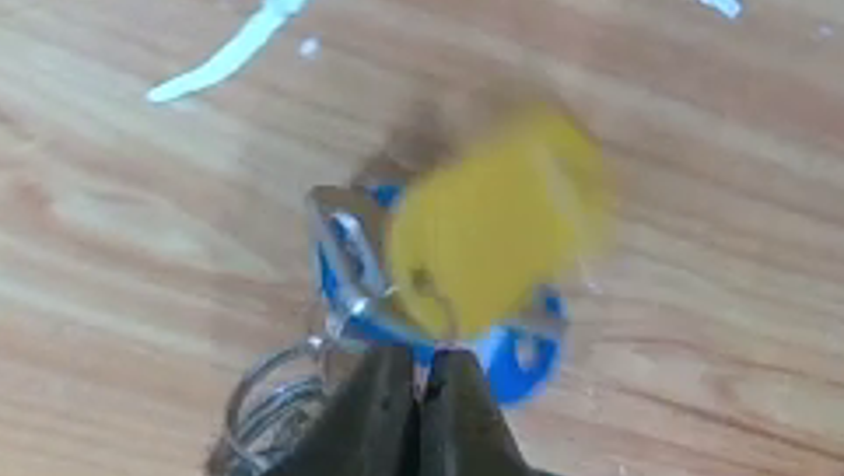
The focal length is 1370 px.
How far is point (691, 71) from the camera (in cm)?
20.3
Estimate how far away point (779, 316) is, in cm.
22.1
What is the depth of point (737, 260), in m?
0.217
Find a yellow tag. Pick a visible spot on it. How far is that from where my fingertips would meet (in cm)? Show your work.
Where the fingertips would meet: pixel (420, 384), depth: about 14.9 cm
Yellow tag: pixel (502, 222), depth: about 20.7 cm
Forward = object depth - fingertip depth = 20.7 - 14.9 = 5.8 cm
Right of the fingertips: about 1.0 cm
Down from the fingertips: about -1.7 cm
Total distance = sqrt(forward^2 + right^2 + down^2) = sqrt(5.8^2 + 1.0^2 + (-1.7)^2) = 6.1 cm
